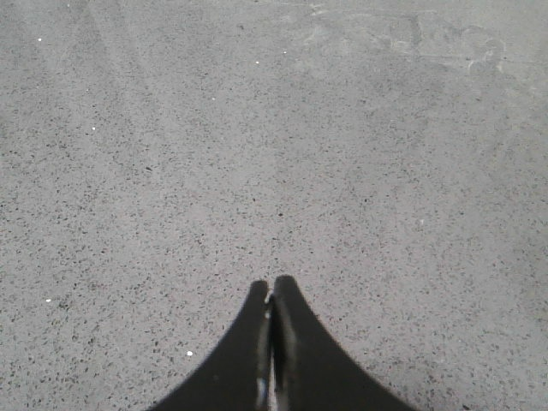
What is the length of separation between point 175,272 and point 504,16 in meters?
0.554

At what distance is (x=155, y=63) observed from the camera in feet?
1.585

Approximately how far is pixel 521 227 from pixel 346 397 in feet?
1.105

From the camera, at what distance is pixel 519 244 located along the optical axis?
0.331m

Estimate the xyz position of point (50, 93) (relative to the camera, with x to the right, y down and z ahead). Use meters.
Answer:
(-0.230, -0.106, 0.443)

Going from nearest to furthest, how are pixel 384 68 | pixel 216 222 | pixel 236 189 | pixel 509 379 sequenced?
pixel 509 379, pixel 216 222, pixel 236 189, pixel 384 68

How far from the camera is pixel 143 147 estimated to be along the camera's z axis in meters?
0.392

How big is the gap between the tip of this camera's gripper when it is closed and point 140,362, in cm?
18.6

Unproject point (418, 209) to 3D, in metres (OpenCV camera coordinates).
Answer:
(0.122, 0.011, 0.351)

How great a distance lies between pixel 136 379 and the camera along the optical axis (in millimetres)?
259

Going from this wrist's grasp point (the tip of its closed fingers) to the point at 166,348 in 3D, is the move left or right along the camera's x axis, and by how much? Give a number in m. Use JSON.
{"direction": "left", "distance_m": 0.070}

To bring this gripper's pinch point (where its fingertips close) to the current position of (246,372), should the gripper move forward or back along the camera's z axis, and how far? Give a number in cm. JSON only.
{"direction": "back", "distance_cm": 4.5}

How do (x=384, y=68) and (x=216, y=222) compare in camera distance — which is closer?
(x=216, y=222)

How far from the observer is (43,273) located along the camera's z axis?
30.5cm

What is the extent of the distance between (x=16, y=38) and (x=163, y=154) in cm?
28.7

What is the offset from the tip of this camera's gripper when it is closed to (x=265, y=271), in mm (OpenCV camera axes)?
(-7, 23, 193)

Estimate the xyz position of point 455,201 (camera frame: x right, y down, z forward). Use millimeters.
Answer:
(156, 5, 358)

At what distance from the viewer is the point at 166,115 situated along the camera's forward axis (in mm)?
425

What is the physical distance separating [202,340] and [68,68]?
0.356 metres

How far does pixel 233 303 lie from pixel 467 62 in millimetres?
402

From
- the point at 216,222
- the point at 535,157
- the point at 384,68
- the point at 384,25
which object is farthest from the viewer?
the point at 384,25

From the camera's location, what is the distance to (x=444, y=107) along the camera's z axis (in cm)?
44.1

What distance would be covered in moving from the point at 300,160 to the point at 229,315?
0.160m

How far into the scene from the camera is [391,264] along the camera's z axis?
316mm

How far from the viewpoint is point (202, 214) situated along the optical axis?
343 millimetres

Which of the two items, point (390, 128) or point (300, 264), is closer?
point (300, 264)

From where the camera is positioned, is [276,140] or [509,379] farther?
[276,140]
